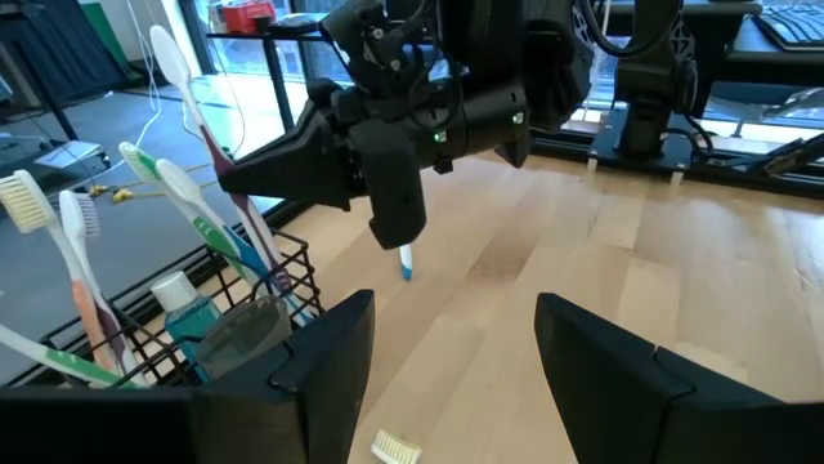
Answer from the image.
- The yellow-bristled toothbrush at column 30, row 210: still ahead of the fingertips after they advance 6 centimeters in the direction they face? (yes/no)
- yes
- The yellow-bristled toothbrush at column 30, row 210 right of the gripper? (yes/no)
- no
